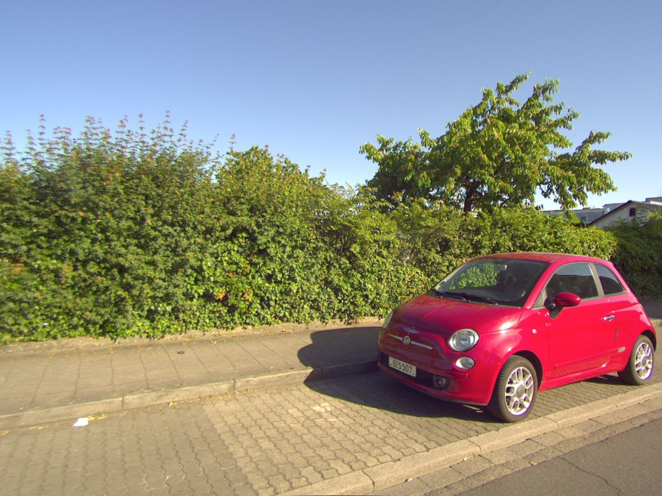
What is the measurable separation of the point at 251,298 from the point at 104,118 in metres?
3.12

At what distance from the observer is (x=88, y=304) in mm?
5187

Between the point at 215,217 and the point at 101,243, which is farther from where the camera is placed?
the point at 215,217

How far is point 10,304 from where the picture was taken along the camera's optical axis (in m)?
4.93

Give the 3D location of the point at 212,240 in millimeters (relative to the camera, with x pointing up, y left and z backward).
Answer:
(105, 1750, -6097)

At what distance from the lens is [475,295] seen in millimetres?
3999

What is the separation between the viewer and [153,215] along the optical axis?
5491mm

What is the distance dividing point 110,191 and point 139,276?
114 centimetres

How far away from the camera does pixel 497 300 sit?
3.76 m

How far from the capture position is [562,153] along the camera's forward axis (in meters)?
10.3

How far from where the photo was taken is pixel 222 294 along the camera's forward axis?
6.06 metres

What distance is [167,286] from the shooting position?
5624 millimetres

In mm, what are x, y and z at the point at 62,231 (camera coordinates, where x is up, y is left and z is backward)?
(196, 3384, -5247)

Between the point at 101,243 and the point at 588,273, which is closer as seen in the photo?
the point at 588,273

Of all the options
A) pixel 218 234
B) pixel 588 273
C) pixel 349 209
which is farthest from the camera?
pixel 349 209

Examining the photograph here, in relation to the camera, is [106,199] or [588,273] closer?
[588,273]

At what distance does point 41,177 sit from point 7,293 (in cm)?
142

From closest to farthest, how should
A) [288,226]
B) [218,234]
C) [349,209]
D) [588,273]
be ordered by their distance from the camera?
[588,273]
[218,234]
[288,226]
[349,209]

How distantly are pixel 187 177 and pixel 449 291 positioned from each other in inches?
154

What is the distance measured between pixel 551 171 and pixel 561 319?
253 inches

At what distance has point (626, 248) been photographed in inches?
441

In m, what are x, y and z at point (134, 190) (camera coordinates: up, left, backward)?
(0.71, 2.55, -5.36)

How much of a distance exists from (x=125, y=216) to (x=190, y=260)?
994mm
